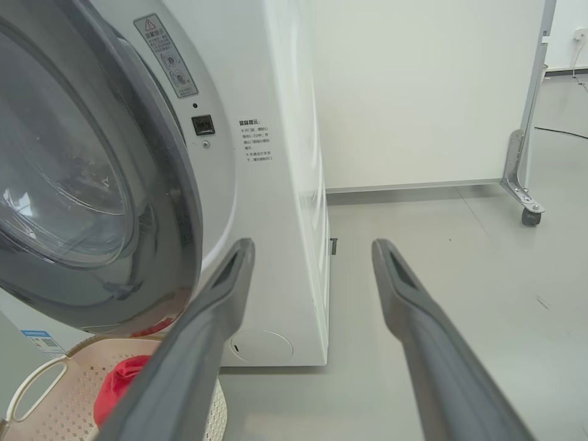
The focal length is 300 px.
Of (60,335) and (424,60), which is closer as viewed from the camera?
(60,335)

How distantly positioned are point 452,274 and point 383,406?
0.370m

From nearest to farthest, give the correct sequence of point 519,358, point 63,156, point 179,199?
point 179,199, point 63,156, point 519,358

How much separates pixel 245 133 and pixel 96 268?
0.837ft

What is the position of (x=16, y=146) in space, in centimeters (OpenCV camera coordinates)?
(-35.7, -9.5, 39.2)

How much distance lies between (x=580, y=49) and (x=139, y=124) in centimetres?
322.3

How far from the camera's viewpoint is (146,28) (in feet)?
0.939

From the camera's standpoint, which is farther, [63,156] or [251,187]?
[63,156]

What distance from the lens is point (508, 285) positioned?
64.2 cm

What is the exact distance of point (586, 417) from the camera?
1.306 feet

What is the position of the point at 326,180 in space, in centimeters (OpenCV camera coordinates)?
(10.3, -12.7, 97.8)

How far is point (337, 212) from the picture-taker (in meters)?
1.016

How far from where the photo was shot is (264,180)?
0.333 meters

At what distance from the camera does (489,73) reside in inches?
29.27

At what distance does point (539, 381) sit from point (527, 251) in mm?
373

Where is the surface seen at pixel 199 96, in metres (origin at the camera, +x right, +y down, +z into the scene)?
(-0.095, -0.124, 0.313)

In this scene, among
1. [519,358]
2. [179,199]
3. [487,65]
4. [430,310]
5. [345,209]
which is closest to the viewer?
[430,310]

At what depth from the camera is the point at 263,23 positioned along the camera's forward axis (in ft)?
0.858

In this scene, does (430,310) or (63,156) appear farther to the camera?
(63,156)

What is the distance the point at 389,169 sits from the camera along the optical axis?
92.9 cm

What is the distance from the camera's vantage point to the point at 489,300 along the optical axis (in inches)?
24.21

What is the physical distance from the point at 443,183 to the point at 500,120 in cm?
21.7

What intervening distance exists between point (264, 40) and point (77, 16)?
13.5 centimetres
